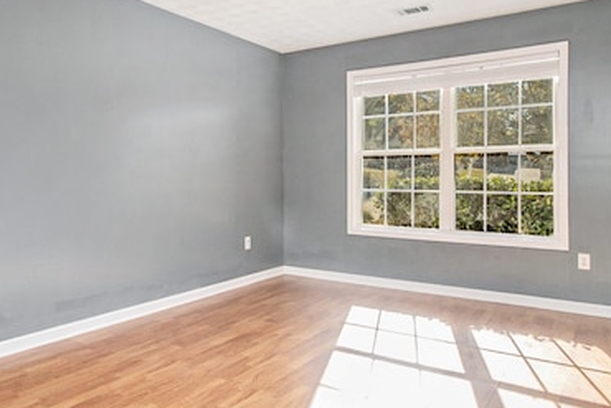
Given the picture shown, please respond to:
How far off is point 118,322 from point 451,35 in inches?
154

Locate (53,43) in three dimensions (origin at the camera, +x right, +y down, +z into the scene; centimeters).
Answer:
(-174, -110, 321)

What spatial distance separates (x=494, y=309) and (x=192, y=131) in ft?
9.99

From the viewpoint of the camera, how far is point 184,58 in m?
4.33

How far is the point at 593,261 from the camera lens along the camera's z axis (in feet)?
14.2

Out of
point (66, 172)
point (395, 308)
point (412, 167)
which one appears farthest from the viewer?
point (412, 167)

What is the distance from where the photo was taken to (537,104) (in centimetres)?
456

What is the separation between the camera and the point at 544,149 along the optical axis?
4524 mm

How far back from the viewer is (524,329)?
384 centimetres

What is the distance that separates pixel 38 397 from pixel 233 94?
338 centimetres

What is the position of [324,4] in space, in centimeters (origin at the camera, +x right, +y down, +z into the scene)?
(14, -166, 412)

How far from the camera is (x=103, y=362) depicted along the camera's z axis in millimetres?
2904

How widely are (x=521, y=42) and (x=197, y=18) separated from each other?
112 inches

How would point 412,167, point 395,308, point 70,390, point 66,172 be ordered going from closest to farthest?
point 70,390
point 66,172
point 395,308
point 412,167

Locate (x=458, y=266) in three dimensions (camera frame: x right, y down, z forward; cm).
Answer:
(141, 59, 486)

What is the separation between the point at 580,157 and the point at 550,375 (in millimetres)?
2088

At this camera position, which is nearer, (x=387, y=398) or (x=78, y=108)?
(x=387, y=398)

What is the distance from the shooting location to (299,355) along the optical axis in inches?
123

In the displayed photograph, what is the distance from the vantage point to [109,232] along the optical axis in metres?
3.65

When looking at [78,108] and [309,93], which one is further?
[309,93]

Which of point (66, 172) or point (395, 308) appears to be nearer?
point (66, 172)

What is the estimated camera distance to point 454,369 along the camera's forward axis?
9.92 ft

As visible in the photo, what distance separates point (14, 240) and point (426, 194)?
373 cm
